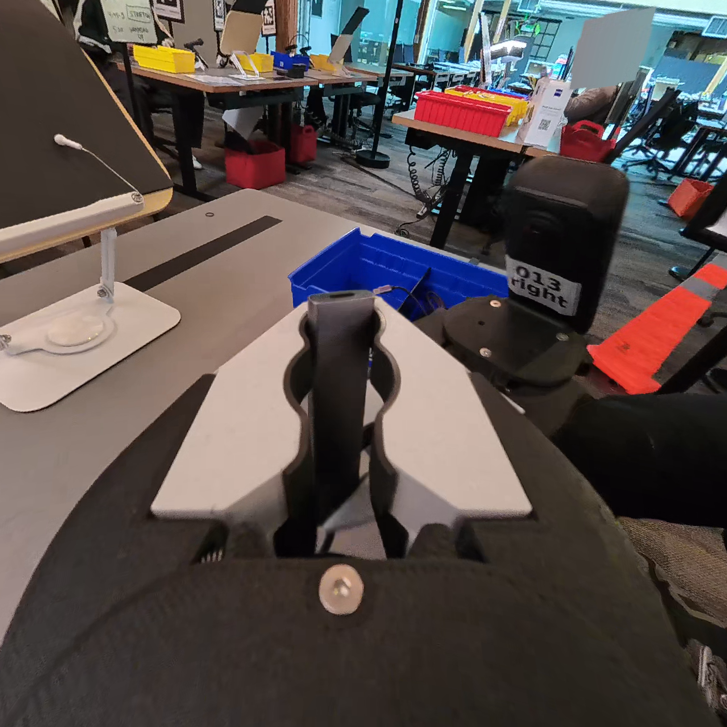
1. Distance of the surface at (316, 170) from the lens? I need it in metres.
3.326
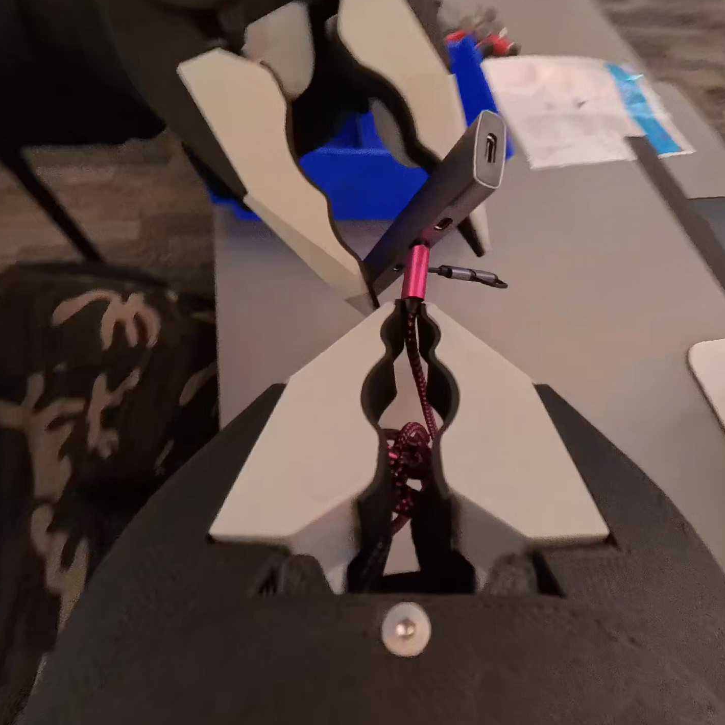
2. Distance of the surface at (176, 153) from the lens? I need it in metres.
1.445
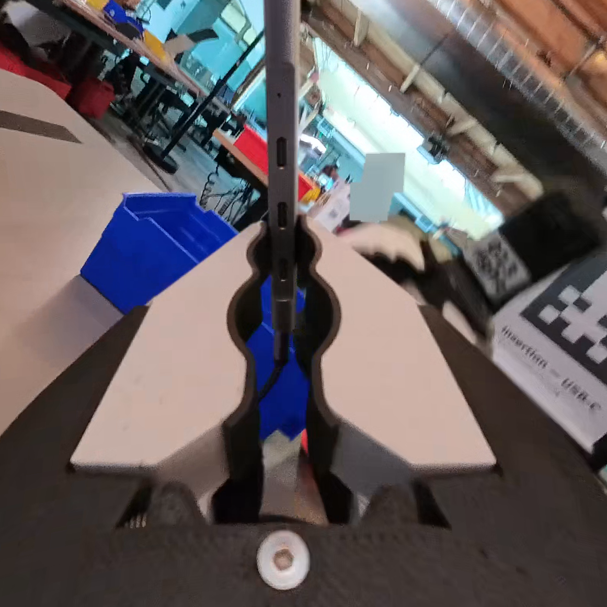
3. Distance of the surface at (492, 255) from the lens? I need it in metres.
0.278
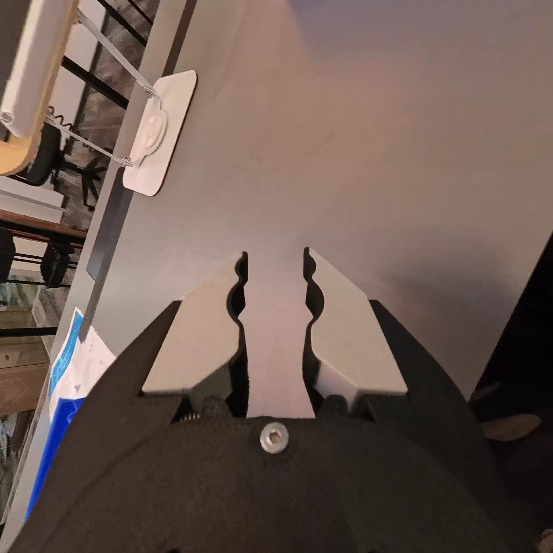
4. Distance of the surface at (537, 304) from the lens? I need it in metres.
0.196
